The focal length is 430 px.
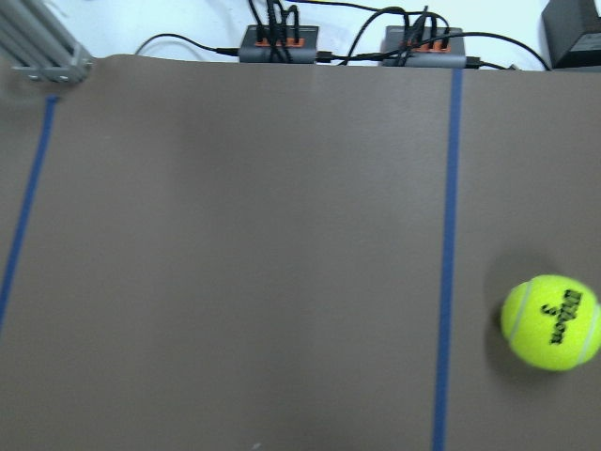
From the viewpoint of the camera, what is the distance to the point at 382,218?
39.0cm

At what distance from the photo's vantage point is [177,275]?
1.287 feet

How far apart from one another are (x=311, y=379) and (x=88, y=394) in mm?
194

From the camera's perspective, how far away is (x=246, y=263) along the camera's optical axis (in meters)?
0.390

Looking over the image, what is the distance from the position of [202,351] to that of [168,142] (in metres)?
0.201

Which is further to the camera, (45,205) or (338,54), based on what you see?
(338,54)

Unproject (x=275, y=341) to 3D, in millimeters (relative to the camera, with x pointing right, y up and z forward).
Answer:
(-22, -101, 373)

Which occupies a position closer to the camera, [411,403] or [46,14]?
[411,403]

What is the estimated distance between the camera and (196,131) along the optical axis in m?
0.423

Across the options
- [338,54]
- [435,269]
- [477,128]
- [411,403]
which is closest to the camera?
[411,403]

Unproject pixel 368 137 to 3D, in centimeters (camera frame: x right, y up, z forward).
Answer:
(6.4, 8.1, 40.8)

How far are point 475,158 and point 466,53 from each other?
6.57 inches

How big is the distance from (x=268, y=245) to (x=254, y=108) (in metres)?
0.137

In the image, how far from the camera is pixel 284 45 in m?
0.493

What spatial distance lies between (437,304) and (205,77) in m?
0.310

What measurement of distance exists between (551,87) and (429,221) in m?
0.174

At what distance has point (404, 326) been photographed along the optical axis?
1.208 feet

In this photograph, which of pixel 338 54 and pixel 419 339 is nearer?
pixel 419 339

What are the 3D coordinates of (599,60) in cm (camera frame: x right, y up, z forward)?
(34.1, 18.6, 49.1)

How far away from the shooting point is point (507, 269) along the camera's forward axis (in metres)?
0.372

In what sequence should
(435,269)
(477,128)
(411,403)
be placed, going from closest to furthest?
(411,403), (435,269), (477,128)

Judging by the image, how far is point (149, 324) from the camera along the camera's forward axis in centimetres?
38.4

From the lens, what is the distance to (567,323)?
30.0 cm
